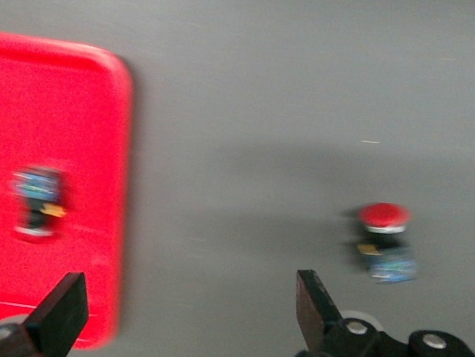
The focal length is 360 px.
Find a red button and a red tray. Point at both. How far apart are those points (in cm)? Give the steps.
Red button: at (381, 214), depth ≈ 36.4 cm
Red tray: at (7, 103), depth ≈ 36.6 cm
Offset in the image plane ≈ 39.8 cm
Depth offset = 36.6 - 36.4 = 0.2 cm
Straight-line distance = sqrt(offset in the image plane^2 + depth offset^2) = sqrt(39.8^2 + 0.2^2) = 39.8 cm
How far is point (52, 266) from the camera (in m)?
0.412
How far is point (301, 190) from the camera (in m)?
0.380
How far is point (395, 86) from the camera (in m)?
0.349
